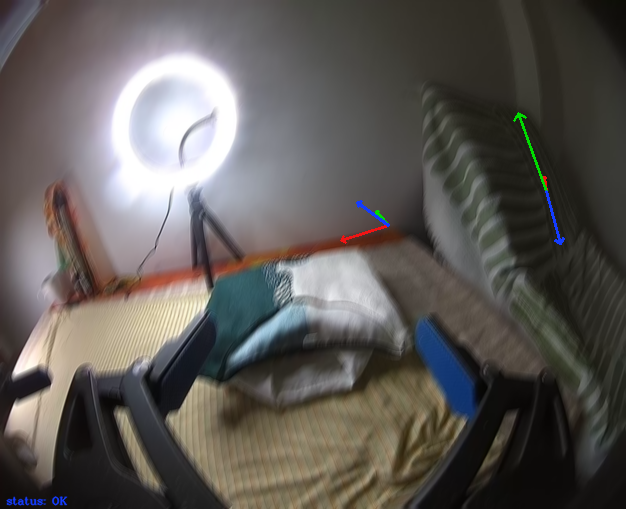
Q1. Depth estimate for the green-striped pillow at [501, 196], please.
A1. In camera coordinates, the green-striped pillow at [501, 196] has a depth of 387 mm.

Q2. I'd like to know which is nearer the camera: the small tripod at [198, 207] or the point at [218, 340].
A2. Of the small tripod at [198, 207] and the point at [218, 340], the shallower in depth is the point at [218, 340].

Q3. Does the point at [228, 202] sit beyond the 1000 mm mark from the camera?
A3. No

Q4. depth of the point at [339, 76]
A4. Looking through the camera, the point at [339, 76] is about 439 mm away.

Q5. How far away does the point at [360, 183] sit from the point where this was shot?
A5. The distance from the camera to the point at [360, 183] is 574 mm.

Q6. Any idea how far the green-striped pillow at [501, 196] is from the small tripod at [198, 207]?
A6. As the crow flies, the green-striped pillow at [501, 196] to the small tripod at [198, 207] is 639 mm.

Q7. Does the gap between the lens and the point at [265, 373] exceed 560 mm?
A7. No

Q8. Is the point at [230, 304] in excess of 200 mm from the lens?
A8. Yes

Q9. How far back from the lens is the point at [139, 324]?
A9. From the lens, the point at [139, 324] is about 374 mm away.

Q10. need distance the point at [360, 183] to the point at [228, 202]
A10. Measured in 3D, the distance from the point at [360, 183] to the point at [228, 202] is 319 mm.

